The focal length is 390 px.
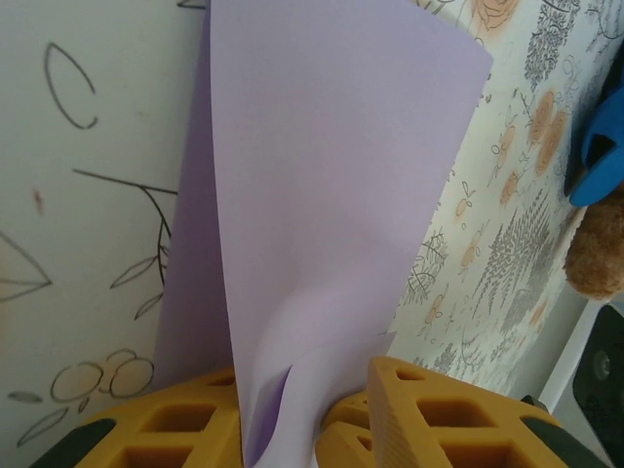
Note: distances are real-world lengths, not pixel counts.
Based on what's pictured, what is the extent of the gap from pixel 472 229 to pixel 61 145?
6.95 inches

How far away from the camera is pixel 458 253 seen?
0.186 meters

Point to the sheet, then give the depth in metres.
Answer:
(322, 175), 0.093 metres

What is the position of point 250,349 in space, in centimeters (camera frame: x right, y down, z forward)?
(-1.4, 2.8, 9.3)

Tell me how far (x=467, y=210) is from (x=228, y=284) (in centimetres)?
12.8

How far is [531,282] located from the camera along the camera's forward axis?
368mm

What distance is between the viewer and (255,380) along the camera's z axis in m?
0.086

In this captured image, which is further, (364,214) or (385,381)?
(364,214)

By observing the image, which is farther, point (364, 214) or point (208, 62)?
point (364, 214)

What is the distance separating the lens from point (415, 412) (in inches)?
2.56

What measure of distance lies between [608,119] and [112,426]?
29.1cm

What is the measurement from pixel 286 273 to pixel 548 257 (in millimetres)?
379

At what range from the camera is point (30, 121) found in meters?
0.049

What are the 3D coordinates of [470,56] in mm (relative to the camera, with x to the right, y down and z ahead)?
(52, -57, 122)

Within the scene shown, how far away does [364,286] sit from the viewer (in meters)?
0.128

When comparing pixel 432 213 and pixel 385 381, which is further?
pixel 432 213

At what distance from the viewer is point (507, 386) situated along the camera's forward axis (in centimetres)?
56.1

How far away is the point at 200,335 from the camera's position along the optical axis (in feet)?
0.280
